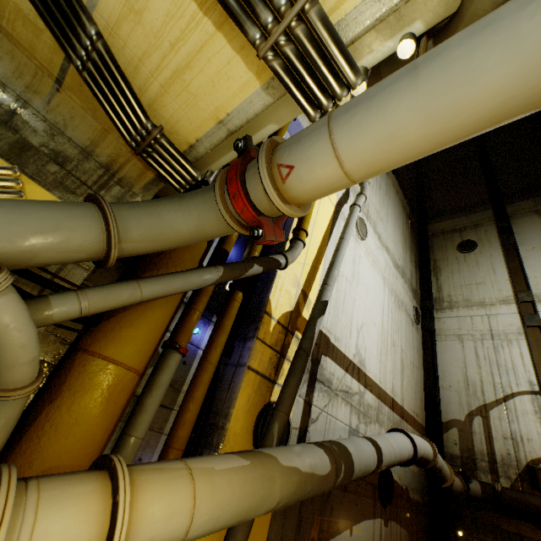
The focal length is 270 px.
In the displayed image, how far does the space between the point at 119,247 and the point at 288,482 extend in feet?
8.70

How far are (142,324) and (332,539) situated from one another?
525 centimetres

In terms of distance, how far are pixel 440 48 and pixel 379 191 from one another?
1062 cm

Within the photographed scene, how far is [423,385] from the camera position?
1070cm

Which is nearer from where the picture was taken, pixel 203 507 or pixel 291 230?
pixel 203 507

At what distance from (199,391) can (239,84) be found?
3.30m

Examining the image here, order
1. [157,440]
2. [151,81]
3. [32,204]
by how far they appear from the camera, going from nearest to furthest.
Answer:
1. [32,204]
2. [151,81]
3. [157,440]

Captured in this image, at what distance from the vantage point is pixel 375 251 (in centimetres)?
938

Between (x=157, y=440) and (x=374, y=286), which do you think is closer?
(x=157, y=440)

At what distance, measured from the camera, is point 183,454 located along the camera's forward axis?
3.46 meters

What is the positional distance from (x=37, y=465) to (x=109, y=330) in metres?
1.07

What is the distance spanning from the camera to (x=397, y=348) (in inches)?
363

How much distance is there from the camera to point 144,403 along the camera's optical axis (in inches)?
115

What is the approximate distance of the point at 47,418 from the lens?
7.07ft

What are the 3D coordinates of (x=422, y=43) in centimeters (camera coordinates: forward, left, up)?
(164, -92, 137)

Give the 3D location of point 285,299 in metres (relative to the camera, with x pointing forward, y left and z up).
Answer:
(5.02, -0.27, -0.54)

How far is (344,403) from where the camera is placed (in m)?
5.93

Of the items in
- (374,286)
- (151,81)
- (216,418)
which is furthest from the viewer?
(374,286)

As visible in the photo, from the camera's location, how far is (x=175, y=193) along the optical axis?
329 centimetres

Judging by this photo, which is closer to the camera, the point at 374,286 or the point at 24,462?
the point at 24,462

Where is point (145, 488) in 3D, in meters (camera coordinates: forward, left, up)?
(1.70, 0.79, -1.37)

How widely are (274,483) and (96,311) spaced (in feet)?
7.20

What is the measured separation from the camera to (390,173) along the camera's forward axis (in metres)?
13.1
